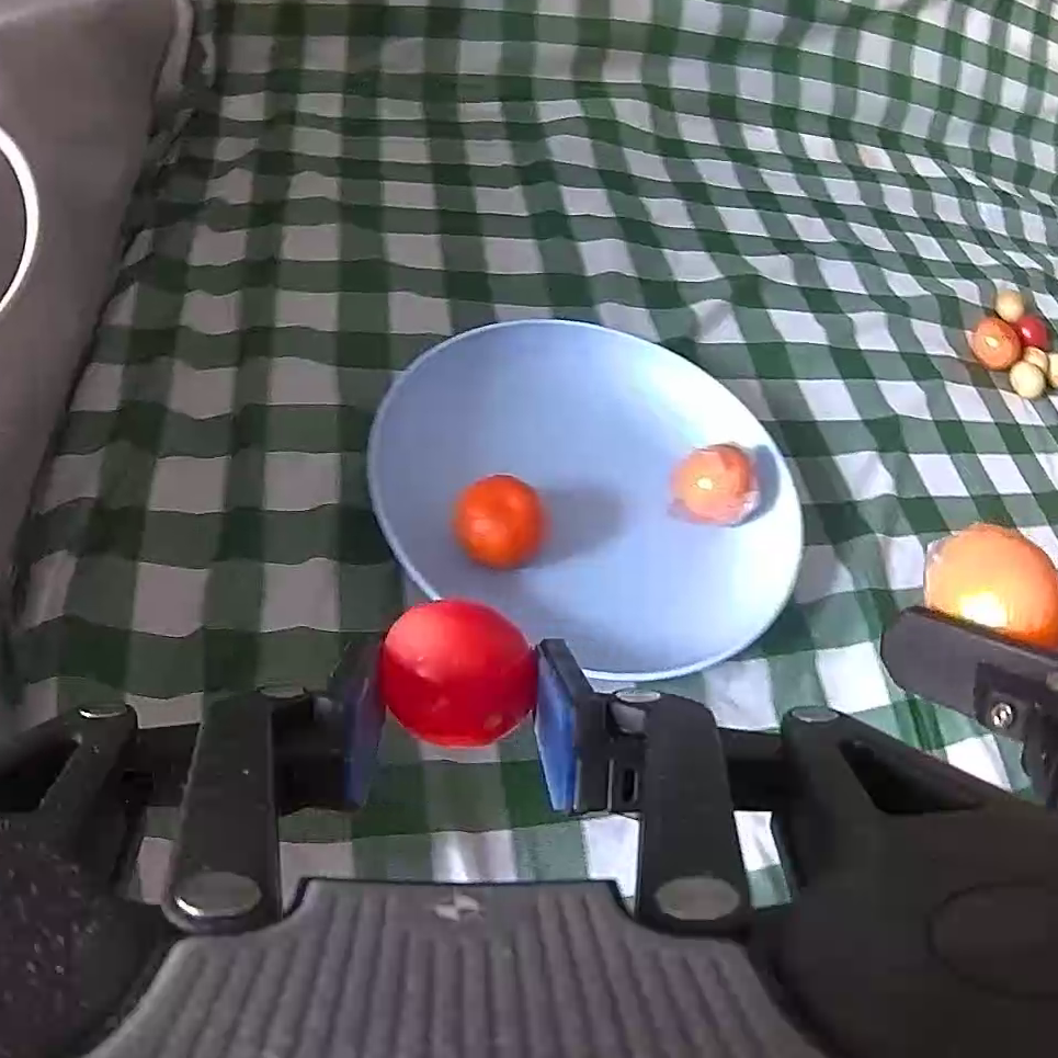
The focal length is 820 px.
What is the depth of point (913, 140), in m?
0.633
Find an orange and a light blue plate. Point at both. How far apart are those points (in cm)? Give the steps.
Orange: pixel (499, 518), depth: about 31.5 cm
Light blue plate: pixel (591, 414), depth: about 38.8 cm
Offset in the image plane: about 6.5 cm
Depth offset = 38.8 - 31.5 = 7.3 cm
Straight-line distance = sqrt(offset in the image plane^2 + depth offset^2) = sqrt(6.5^2 + 7.3^2) = 9.8 cm
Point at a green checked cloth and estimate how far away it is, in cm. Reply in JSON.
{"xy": [749, 53], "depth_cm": 59.0}
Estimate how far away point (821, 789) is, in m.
0.076
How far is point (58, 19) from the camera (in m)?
0.315
